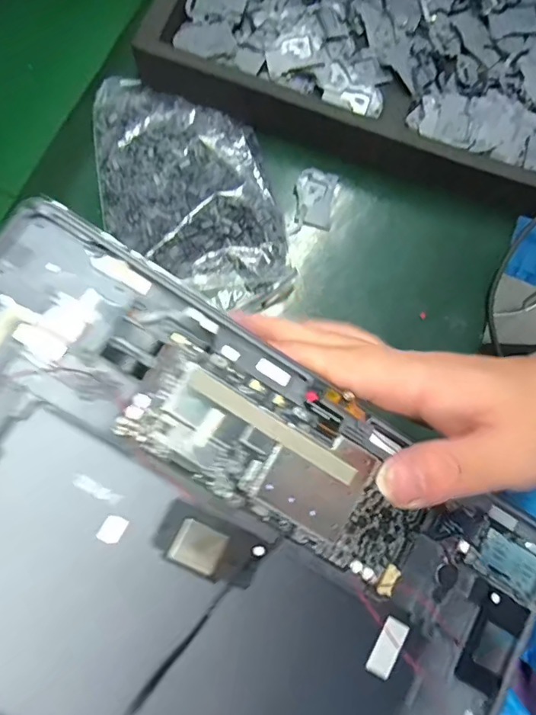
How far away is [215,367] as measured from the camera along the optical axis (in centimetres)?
19.3

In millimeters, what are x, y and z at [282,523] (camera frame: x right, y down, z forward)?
(6, 63, 191)

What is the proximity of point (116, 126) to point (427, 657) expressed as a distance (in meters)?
0.425

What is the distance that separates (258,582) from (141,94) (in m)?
0.406

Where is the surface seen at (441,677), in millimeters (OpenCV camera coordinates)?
(68, 126, 197)

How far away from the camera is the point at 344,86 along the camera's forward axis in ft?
1.399

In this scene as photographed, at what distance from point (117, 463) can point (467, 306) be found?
32.5 cm

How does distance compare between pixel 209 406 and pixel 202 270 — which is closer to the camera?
pixel 209 406

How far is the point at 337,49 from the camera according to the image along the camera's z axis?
1.415ft

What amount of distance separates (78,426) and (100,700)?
95mm

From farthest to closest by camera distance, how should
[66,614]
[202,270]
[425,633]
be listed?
1. [202,270]
2. [425,633]
3. [66,614]

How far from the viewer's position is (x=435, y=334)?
40.8 cm

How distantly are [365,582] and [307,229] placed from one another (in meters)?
0.295

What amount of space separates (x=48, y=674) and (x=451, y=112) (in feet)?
1.499

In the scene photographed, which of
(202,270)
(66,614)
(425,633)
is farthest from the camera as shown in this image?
(202,270)

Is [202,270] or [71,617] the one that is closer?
[71,617]

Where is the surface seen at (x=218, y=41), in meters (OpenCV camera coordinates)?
(-0.041, -0.266, 0.423)

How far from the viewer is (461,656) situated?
200mm

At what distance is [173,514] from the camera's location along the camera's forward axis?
18.2 centimetres

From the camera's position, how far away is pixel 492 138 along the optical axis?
403 millimetres

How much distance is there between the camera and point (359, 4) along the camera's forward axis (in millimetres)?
443

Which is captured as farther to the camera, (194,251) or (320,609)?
(194,251)

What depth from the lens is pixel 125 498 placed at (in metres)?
0.182
